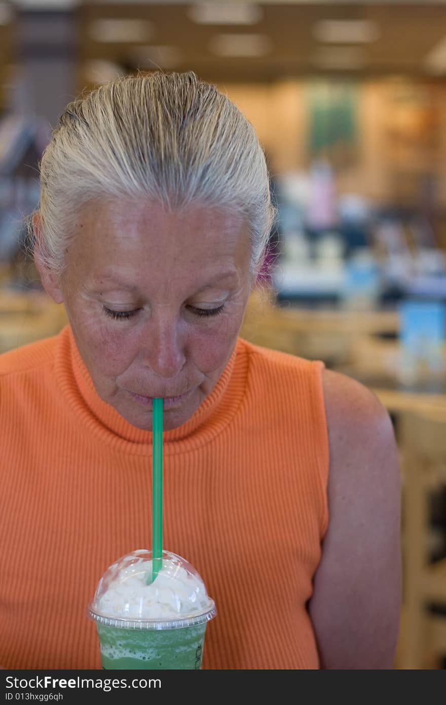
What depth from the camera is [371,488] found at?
3.58 ft

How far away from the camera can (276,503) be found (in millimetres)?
1067

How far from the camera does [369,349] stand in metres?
3.42

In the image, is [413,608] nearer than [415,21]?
Yes

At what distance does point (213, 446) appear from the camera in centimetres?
106

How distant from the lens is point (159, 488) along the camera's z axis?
2.65 feet

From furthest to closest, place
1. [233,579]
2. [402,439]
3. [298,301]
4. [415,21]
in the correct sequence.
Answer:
[415,21] > [298,301] > [402,439] > [233,579]

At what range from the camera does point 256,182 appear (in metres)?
0.91

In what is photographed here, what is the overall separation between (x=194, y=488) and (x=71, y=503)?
14 cm

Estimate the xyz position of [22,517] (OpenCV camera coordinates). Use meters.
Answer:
(-0.23, 0.19, 1.03)

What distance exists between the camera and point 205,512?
105cm

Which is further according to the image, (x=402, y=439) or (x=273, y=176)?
(x=402, y=439)

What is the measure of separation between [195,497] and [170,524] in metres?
0.04

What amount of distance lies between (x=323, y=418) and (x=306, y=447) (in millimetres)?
42

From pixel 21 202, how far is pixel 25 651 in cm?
359

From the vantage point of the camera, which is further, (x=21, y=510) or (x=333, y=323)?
(x=333, y=323)

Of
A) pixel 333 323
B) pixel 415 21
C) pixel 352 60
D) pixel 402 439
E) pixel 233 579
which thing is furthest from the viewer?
pixel 352 60

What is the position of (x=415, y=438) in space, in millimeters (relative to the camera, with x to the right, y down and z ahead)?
(442, 197, 2049)

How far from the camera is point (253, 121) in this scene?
37.8 inches

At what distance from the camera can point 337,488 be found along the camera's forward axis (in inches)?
42.6

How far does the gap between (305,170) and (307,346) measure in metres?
7.89

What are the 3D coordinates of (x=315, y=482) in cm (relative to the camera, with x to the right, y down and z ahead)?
(11, 16, 108)
